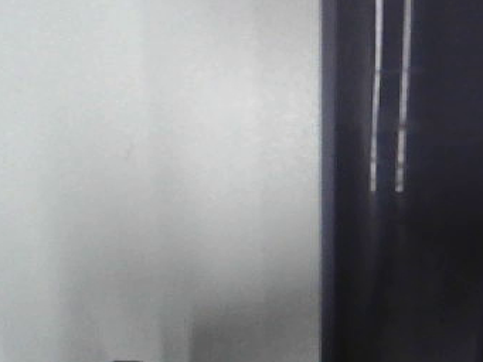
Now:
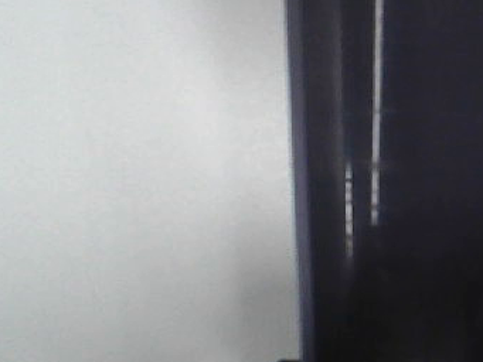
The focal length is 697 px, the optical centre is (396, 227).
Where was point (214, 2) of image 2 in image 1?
out of view
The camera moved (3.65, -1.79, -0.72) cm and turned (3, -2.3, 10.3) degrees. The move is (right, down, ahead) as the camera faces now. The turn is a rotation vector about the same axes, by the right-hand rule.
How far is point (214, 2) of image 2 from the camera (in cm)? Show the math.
Same point in image 1: out of view, so can't triangulate
Estimated depth ≈ 12.8 cm
